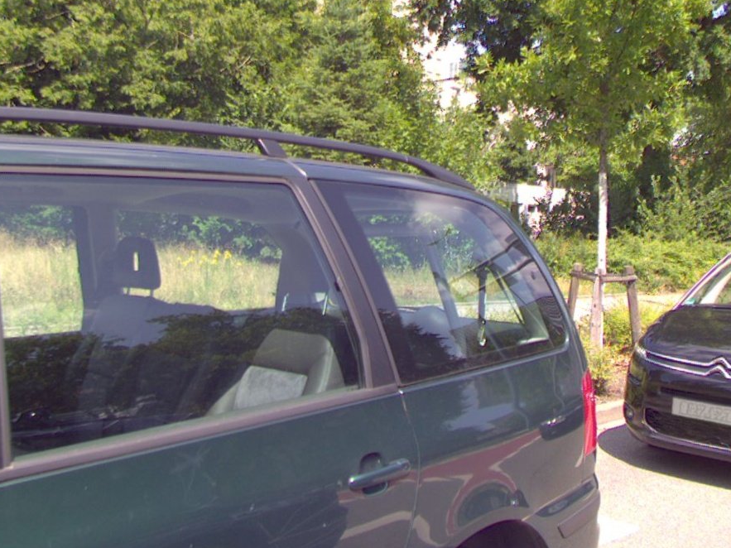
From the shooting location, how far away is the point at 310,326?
3.76 meters

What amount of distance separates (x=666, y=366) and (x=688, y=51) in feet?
68.2

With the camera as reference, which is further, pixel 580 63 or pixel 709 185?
pixel 709 185

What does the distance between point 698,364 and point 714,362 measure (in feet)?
0.40

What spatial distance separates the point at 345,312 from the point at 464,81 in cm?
599

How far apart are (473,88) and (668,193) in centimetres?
1855

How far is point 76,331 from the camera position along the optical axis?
309cm

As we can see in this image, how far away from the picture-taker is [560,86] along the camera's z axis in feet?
28.7

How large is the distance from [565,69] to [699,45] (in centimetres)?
1743

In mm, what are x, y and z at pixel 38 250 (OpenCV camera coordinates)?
(-675, -46, 1658)

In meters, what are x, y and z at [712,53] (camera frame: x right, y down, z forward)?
(10.04, -6.20, 24.26)

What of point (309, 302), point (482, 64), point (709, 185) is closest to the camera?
point (309, 302)

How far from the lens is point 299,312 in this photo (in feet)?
12.2

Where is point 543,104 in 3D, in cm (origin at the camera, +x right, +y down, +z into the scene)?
(189, -175, 887)

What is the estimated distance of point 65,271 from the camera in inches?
63.1

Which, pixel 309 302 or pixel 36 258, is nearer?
pixel 36 258

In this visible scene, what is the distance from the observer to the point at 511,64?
8.59 m

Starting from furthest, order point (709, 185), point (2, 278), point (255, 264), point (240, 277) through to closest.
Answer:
point (709, 185)
point (240, 277)
point (255, 264)
point (2, 278)

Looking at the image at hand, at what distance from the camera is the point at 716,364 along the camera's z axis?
532cm

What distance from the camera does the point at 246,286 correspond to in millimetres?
2121

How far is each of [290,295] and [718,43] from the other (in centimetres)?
2344

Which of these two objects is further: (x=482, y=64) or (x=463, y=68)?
(x=463, y=68)

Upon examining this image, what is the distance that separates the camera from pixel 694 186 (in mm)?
24653
